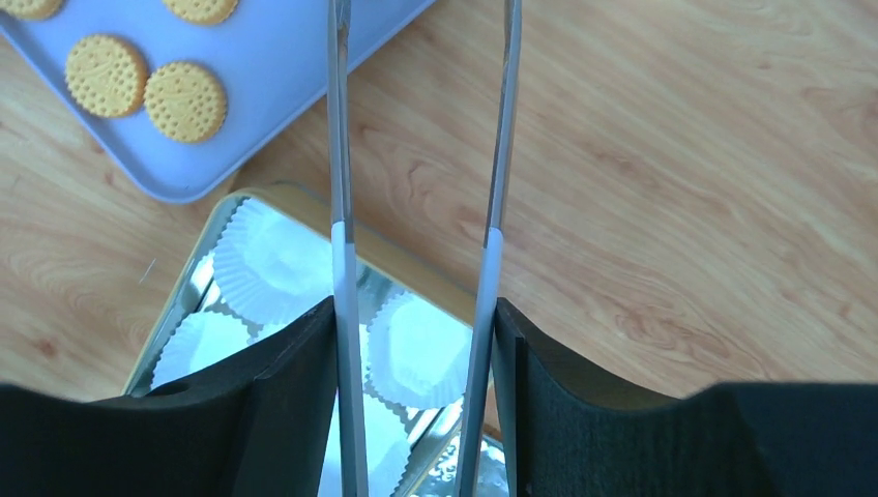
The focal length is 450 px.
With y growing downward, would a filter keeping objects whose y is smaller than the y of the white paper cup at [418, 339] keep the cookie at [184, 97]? Yes
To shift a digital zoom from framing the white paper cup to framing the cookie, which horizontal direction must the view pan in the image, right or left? Left
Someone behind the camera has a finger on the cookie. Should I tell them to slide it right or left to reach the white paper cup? Right
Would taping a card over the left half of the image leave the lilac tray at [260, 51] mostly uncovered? No
